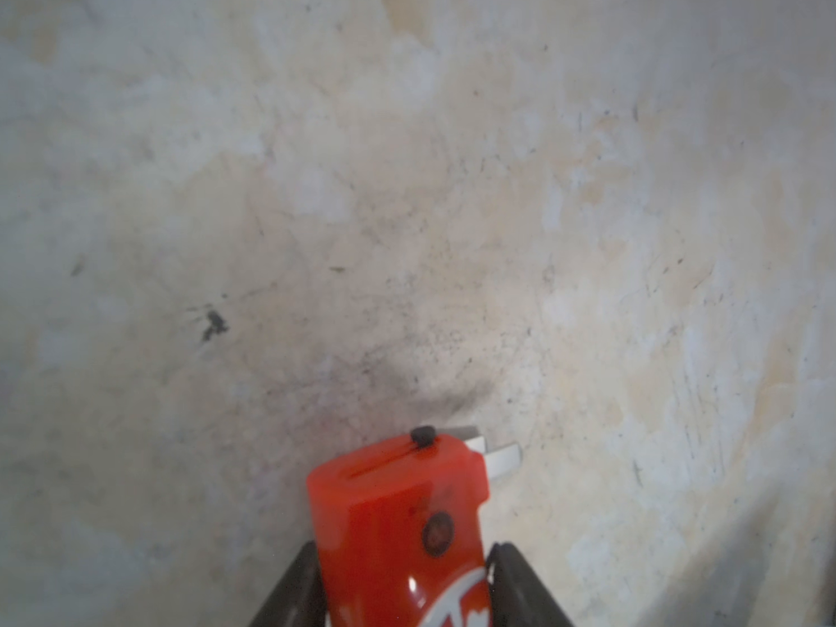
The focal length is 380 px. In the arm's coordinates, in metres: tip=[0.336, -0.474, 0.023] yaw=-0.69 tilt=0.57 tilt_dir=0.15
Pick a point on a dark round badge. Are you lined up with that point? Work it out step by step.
Dark round badge: pixel (439, 524)
Spot straight below the gripper: (399, 553)
Gap right in the image ~ -0.001 m
Gap up in the image ~ 0.019 m
Image right, in the arm's axes = (cos(yaw), sin(yaw)) = (cos(-0.69), sin(-0.69)) = (0.771, -0.637)
Image up, in the arm's axes = (-sin(yaw), cos(yaw)) = (0.637, 0.771)
Move = gap right * image right + gap up * image up = -0.001 * (0.771, -0.637) + 0.019 * (0.637, 0.771) = (0.011, 0.015) m
Target = tip + move = (0.336, -0.474) + (0.011, 0.015) = (0.347, -0.459) m
Length of the move = sqrt(0.011**2 + 0.015**2) = 0.019 m
Lined up (within 0.02 m)? 0.019 < 0.02, so yes
